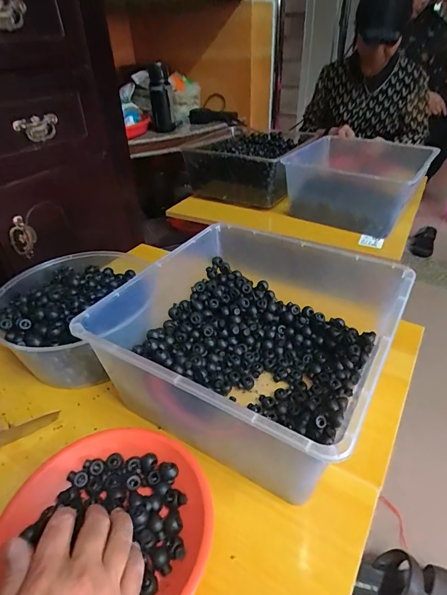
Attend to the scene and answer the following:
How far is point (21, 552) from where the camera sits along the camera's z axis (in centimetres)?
28.4

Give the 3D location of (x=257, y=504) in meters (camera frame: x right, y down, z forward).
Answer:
(0.034, 0.206, 0.363)

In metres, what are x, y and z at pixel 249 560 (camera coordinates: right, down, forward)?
(0.024, 0.238, 0.329)

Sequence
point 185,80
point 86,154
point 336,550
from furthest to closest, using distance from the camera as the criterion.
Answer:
point 185,80 → point 86,154 → point 336,550

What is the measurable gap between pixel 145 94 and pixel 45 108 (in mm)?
848

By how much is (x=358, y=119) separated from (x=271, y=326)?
1033 millimetres

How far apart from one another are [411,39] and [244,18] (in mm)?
710

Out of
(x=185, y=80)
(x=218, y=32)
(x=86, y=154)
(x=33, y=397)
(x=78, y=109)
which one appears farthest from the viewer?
(x=185, y=80)

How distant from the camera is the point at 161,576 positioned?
31.8 cm

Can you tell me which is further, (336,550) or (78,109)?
(78,109)

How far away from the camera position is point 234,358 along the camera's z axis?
0.501 meters

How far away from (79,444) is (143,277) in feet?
0.677

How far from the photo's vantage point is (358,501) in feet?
1.182

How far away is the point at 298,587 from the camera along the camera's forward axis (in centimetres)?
31.2

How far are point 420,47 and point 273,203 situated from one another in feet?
3.756

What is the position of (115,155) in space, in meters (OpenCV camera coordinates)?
(-0.317, -0.420, 1.070)

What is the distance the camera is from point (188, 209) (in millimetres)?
990

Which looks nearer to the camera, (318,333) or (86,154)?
(318,333)

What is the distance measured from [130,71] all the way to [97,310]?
1.361 meters

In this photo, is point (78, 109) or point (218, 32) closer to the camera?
point (78, 109)

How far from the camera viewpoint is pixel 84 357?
0.453 m

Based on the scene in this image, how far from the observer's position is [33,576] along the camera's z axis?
25.5 centimetres

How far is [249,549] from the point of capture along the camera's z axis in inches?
13.19
